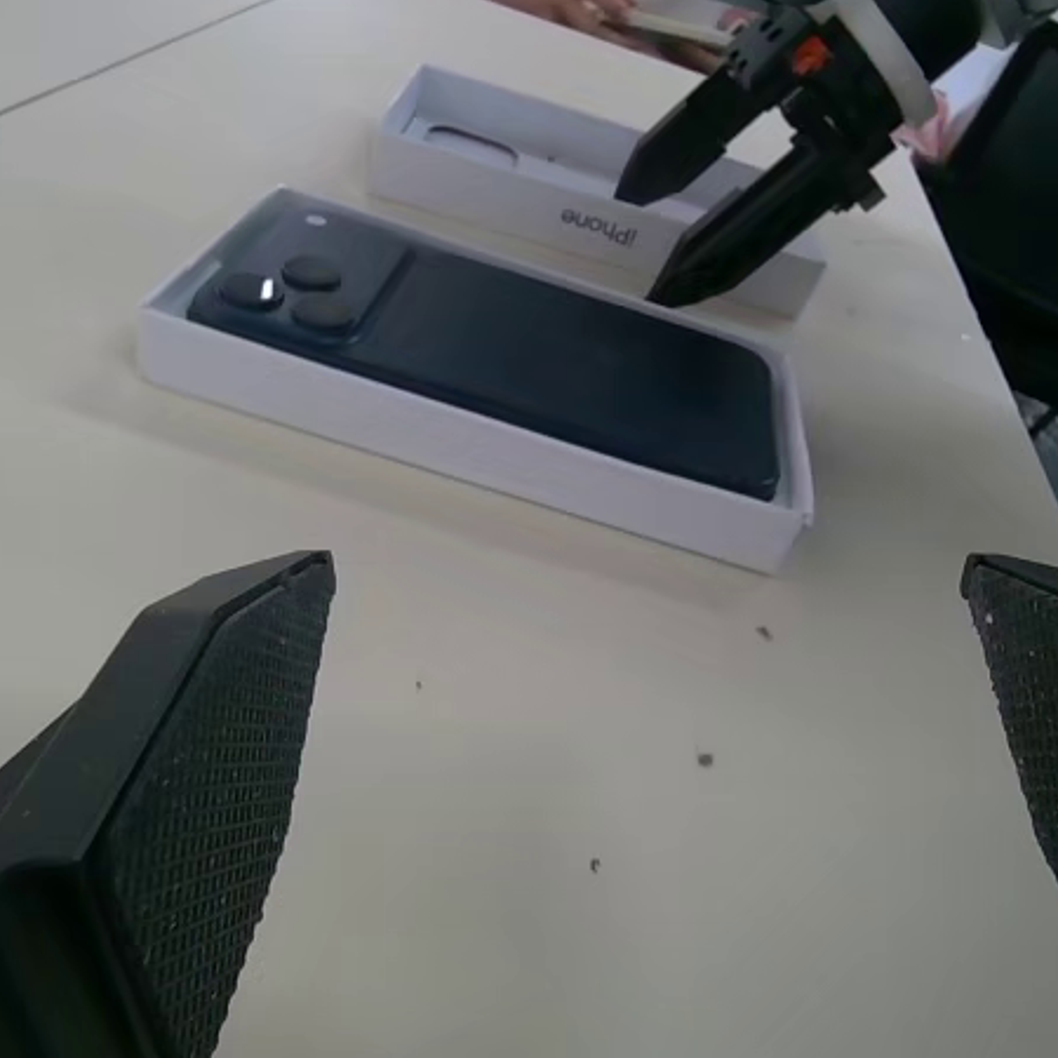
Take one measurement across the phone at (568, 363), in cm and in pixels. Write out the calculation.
Real size: about 15.4 cm
Opposite edges: (228, 255), (775, 430)
Apparent size = sqrt((775 - 228)^2 + (430 - 255)^2) = 574 px
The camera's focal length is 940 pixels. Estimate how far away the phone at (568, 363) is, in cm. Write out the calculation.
Depth = focal length * real size / apparent size = 940 * 15.4 / 574 = 25.2 cm
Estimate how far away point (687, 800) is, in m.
0.182
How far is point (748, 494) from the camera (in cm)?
23.9
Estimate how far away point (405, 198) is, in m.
0.357
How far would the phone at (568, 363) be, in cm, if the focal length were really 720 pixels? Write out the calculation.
Depth = focal length * real size / apparent size = 720 * 15.4 / 574 = 19.3 cm
